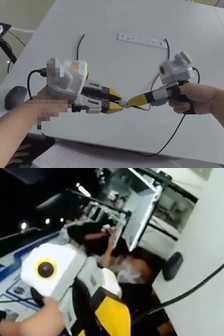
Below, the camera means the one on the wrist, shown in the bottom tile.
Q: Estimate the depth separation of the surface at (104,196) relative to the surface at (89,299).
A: The gap is 4.84 m.
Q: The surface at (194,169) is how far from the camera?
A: Its depth is about 2.65 m.
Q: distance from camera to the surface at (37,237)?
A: Depth: 3.72 m.
